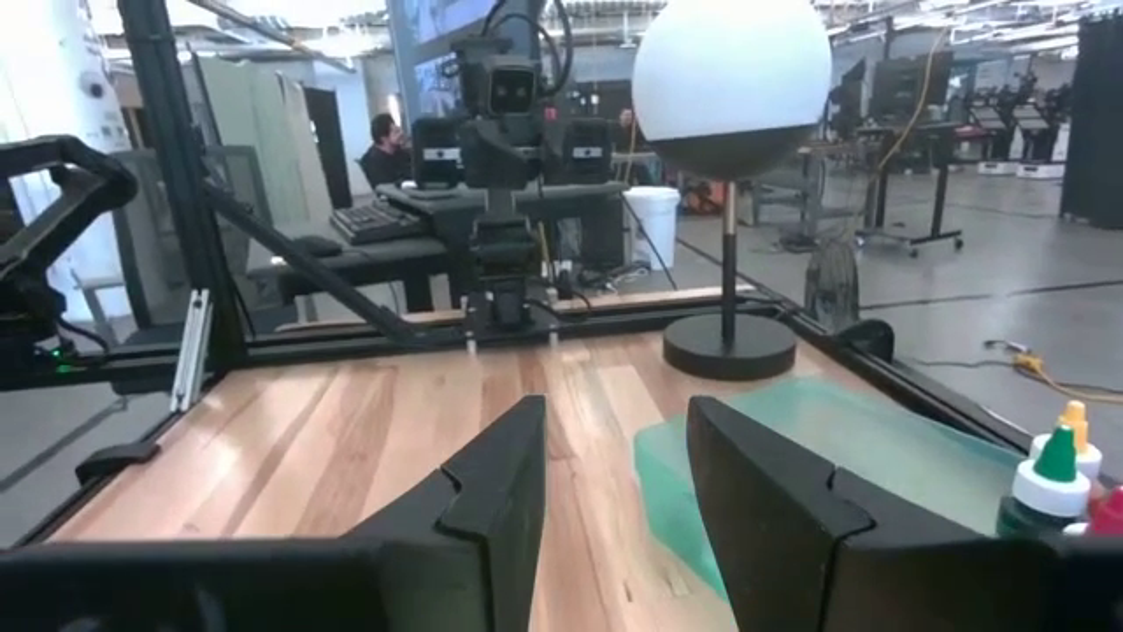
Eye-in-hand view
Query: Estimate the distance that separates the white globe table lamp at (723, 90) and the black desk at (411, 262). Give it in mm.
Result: about 728 millimetres
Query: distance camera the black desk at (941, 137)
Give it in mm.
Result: about 4382 millimetres
